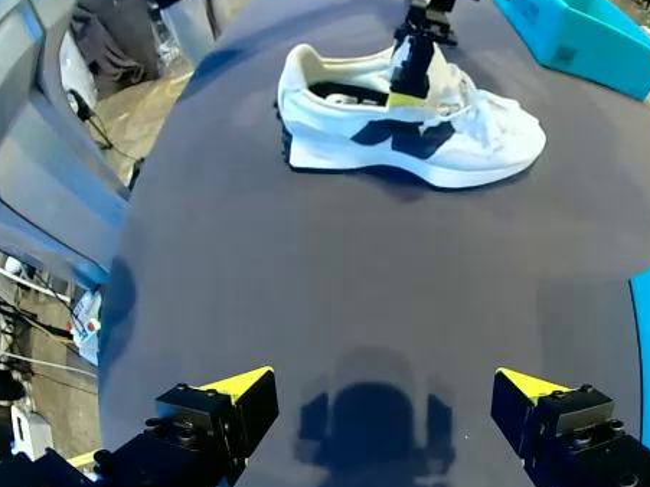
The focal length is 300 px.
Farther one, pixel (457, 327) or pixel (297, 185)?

pixel (297, 185)

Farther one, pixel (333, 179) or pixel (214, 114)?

pixel (214, 114)

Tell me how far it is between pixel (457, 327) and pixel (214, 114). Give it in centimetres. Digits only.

42.6

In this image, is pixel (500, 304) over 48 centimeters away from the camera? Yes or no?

no

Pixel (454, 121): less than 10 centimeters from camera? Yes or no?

no

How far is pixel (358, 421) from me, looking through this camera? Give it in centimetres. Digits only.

22.2

